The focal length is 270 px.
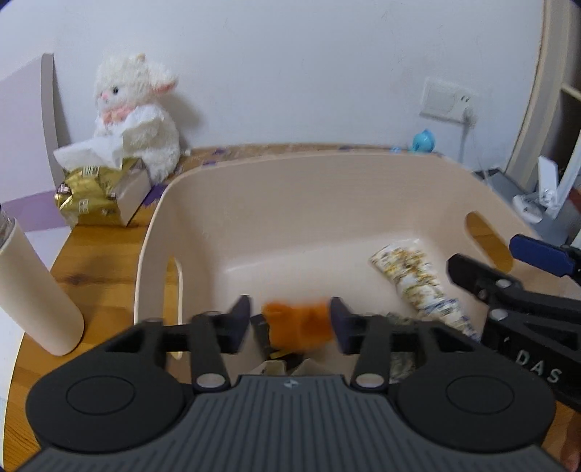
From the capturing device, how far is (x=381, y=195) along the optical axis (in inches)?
11.02

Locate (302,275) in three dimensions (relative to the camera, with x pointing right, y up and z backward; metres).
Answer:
(0.012, -0.041, -0.284)

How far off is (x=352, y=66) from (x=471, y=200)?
0.361 metres

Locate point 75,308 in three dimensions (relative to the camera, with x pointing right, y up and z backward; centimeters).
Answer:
(-22.8, -7.6, -21.0)

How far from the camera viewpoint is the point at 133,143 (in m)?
0.349

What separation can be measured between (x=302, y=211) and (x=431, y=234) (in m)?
0.169

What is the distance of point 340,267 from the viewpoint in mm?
293

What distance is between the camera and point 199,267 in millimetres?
243

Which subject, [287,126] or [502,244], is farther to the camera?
[287,126]

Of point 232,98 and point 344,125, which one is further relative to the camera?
point 344,125

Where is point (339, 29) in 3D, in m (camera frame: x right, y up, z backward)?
(0.090, 0.383, -0.389)

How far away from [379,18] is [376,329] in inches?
21.66

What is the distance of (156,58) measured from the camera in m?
0.378

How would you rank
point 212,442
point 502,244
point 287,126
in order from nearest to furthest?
point 212,442
point 502,244
point 287,126

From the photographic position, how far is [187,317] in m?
0.185

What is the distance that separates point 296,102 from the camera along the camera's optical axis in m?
0.488

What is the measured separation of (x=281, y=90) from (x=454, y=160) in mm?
489

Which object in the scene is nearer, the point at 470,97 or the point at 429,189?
the point at 429,189

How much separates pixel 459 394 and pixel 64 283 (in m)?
0.393

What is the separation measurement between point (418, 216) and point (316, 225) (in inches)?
5.19

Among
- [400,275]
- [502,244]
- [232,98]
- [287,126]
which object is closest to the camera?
[400,275]

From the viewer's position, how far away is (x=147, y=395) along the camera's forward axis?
0.159 feet

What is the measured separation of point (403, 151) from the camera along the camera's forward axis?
551 millimetres
